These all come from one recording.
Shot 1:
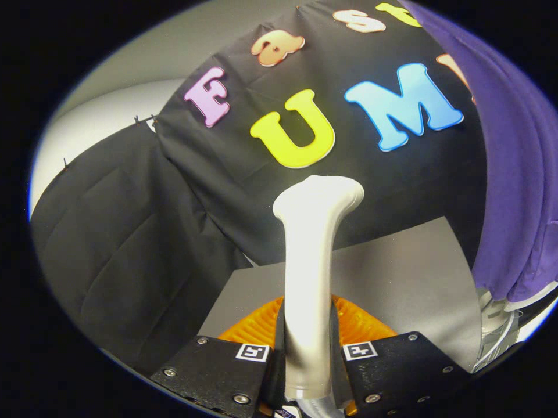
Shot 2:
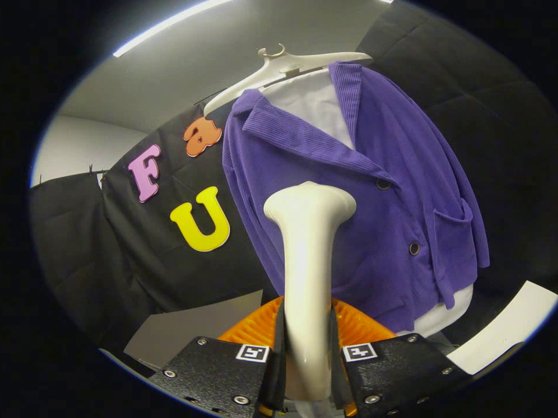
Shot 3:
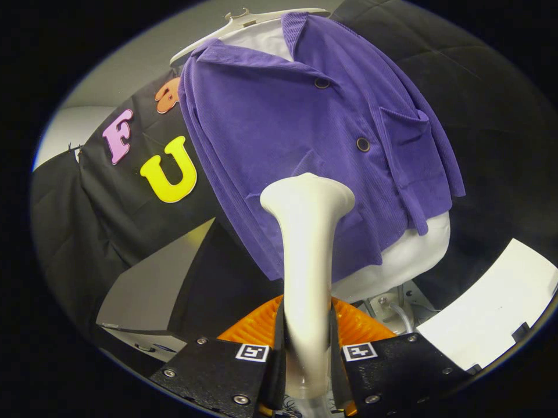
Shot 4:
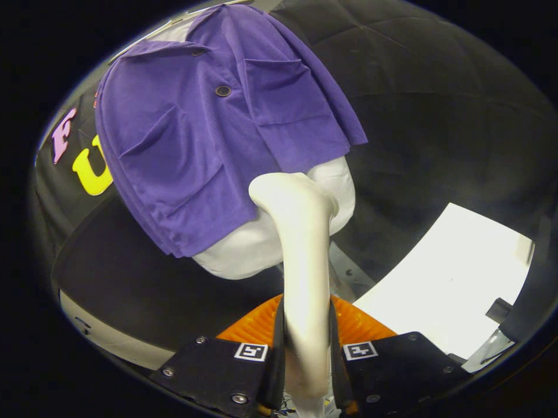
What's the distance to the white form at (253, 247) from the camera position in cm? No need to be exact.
30
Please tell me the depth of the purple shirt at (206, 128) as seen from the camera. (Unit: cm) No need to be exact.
22
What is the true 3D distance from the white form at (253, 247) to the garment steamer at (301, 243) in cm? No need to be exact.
18
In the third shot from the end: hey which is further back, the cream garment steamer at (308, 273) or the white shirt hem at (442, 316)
white shirt hem
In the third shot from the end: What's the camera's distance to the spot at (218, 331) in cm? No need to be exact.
31
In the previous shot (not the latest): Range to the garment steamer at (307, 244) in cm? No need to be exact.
13
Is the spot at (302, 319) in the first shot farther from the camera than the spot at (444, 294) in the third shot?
no
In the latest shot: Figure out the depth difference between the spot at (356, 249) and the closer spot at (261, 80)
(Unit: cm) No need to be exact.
93
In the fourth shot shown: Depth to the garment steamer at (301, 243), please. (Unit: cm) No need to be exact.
13
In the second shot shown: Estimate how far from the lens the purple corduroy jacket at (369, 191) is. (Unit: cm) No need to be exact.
25
